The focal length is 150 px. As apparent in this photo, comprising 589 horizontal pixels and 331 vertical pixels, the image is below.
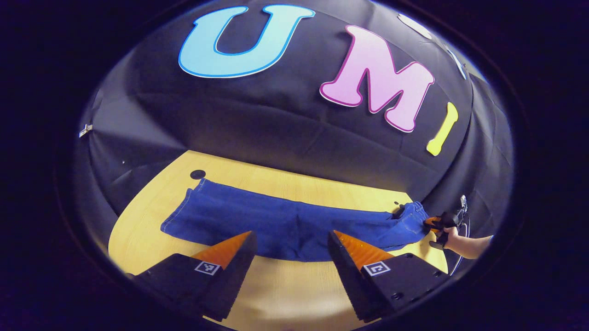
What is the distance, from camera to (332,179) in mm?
539

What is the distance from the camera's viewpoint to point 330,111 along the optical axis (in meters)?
0.335

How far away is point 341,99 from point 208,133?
401 mm

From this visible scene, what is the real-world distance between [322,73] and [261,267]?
49.2 cm

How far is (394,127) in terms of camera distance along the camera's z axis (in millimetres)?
345

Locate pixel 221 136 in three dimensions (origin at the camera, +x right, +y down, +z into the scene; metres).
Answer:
(-0.227, -0.112, 0.411)

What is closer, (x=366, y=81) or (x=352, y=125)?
(x=366, y=81)

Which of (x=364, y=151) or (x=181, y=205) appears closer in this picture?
(x=181, y=205)

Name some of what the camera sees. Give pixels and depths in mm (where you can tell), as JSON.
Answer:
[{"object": "yellow bench", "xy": [285, 294]}, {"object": "jeans", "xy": [276, 223], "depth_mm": 348}, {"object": "cuffs", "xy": [181, 216], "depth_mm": 268}]

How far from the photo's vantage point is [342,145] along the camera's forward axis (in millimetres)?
415

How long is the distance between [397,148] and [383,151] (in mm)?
56

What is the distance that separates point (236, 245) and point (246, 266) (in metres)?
0.024

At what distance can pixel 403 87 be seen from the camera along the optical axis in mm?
250

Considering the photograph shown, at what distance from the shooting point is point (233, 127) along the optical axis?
0.383 metres

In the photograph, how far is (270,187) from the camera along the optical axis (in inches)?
18.08

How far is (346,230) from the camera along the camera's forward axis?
374 mm

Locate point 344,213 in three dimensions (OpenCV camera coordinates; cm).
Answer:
(15.9, 16.4, 42.6)
